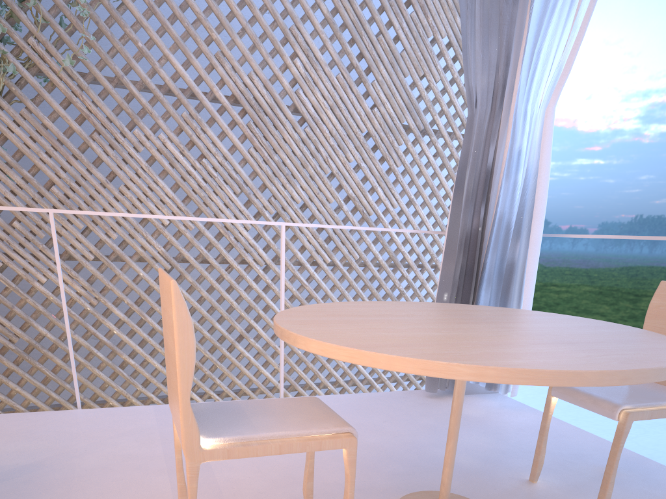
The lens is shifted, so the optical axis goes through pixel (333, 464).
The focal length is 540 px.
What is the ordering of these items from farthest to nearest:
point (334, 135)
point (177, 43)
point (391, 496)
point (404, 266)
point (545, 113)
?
point (404, 266)
point (334, 135)
point (177, 43)
point (545, 113)
point (391, 496)

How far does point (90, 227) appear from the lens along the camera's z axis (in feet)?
8.57

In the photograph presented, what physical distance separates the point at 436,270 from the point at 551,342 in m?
3.18

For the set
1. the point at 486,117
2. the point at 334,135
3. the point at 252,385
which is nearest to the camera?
the point at 486,117

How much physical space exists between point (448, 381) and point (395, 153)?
6.99ft

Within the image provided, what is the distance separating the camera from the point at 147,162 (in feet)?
8.76

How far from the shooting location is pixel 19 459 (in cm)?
112

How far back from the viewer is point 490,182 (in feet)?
5.19

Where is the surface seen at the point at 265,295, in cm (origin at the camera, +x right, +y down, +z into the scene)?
(-40, -99, 313)

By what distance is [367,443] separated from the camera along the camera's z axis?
1298 mm

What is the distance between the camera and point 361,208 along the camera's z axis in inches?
126

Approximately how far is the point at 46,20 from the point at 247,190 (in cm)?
105

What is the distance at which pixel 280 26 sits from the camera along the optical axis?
2.66m

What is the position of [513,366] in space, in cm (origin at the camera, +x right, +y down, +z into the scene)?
(19, -10, 57)

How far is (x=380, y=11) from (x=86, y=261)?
6.84 feet

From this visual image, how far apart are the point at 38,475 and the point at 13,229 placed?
6.65ft

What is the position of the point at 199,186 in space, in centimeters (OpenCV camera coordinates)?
(-70, -146, 281)

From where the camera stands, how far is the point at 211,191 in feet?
9.18

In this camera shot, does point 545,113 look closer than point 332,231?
Yes

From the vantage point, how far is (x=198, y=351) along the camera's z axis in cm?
433

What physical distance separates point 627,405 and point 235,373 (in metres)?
3.88

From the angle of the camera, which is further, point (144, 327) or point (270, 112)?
point (144, 327)

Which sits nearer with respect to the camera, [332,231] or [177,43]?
[177,43]
